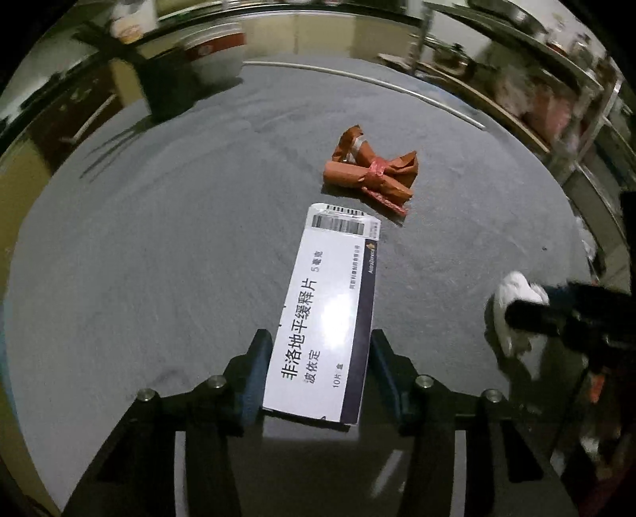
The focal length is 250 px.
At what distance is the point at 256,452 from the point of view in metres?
0.097

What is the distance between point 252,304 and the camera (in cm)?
13.4

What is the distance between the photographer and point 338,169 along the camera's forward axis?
161 mm

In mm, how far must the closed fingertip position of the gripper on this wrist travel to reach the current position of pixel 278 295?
32

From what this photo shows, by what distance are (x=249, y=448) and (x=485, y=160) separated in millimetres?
365

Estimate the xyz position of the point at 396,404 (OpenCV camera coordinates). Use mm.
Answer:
(27, 45, 71)

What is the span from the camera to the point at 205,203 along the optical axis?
6.61 inches

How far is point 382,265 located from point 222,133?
0.211m

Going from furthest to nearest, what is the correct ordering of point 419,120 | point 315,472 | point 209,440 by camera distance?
point 419,120 > point 315,472 > point 209,440

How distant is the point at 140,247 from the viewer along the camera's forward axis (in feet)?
0.482

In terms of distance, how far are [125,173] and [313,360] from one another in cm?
26.7

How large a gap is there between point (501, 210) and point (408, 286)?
15.6cm

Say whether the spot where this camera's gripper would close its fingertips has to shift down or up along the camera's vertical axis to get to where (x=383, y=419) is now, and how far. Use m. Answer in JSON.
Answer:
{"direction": "down", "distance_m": 0.043}

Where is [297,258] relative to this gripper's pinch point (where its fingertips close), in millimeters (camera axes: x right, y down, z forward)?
(-11, -42, 5)

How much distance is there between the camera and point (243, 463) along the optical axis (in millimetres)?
93

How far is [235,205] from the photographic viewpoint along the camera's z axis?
167 mm

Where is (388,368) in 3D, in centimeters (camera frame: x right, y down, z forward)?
(2.7, 3.7, 8.6)

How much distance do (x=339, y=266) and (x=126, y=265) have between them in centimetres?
15.3

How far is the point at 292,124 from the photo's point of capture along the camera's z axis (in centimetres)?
22.5

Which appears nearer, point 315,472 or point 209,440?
point 209,440

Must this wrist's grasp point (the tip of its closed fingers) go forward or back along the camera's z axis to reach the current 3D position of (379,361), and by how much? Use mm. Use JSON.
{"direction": "back", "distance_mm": 37}

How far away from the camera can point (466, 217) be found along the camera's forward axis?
0.178 meters

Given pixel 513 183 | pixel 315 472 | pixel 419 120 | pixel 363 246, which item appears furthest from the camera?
pixel 419 120

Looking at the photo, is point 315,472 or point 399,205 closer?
point 315,472

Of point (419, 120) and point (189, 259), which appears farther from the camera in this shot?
point (419, 120)

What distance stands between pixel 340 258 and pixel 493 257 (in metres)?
0.134

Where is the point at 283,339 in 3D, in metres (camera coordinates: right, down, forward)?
(-0.016, 0.032, 0.113)
